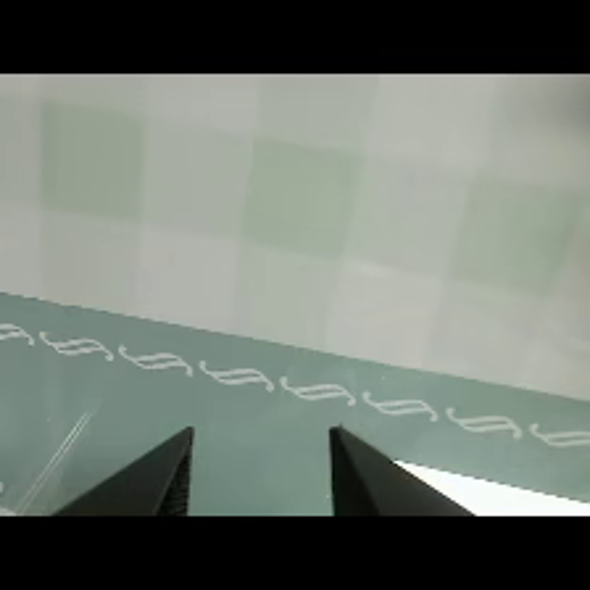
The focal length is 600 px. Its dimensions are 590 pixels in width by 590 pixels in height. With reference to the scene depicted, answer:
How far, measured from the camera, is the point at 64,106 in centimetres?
22.9

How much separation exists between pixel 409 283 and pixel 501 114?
7.0 centimetres

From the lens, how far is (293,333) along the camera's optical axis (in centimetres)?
26.3

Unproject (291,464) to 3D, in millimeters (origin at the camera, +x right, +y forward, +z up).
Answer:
(17, 295, -67)

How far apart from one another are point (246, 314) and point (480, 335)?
9.9 cm

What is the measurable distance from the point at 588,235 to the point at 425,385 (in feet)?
0.288

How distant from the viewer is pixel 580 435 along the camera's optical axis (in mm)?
271

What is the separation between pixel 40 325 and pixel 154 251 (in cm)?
6.8

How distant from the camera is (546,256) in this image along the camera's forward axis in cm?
23.6

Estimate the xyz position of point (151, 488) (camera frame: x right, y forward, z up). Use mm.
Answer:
(-25, 144, -38)

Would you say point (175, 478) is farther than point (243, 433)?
No

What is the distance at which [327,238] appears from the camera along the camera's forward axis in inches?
9.52

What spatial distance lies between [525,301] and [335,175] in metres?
0.093

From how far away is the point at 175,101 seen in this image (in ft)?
0.734

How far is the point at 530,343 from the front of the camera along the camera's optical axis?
0.253m

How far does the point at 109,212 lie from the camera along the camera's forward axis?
24.7 cm

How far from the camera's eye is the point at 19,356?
28.6 cm

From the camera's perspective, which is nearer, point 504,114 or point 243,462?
point 504,114

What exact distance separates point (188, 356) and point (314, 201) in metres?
0.092

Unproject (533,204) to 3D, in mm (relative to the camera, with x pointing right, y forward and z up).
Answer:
(104, 227, 47)
